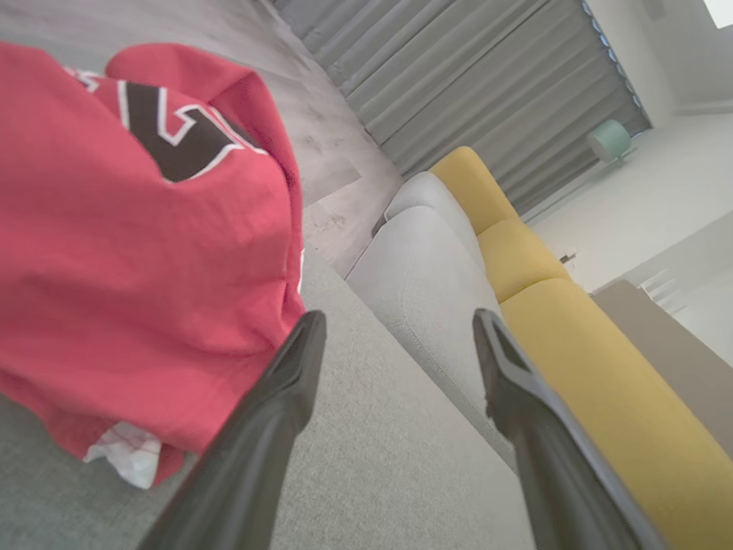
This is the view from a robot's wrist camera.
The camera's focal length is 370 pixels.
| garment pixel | (84, 245) |
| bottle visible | NO |
